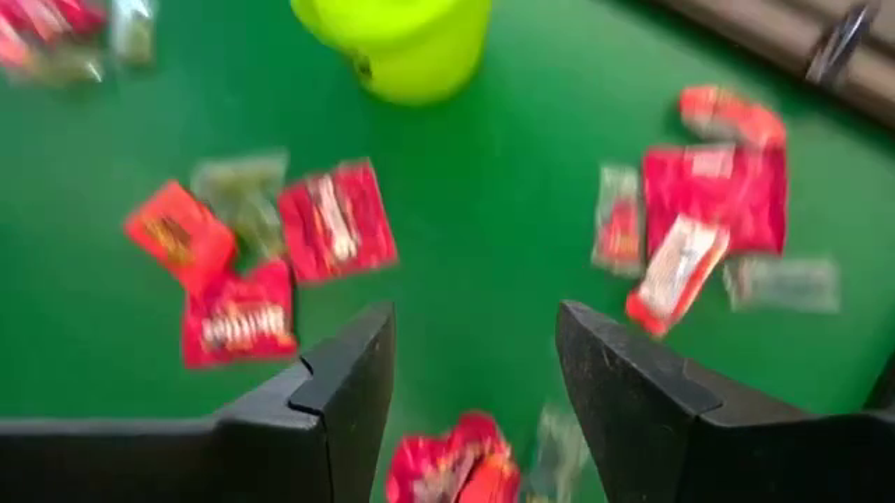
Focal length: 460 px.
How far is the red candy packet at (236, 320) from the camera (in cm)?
31.9
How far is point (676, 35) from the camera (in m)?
0.363
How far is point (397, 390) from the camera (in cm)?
30.4
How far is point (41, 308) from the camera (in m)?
0.335
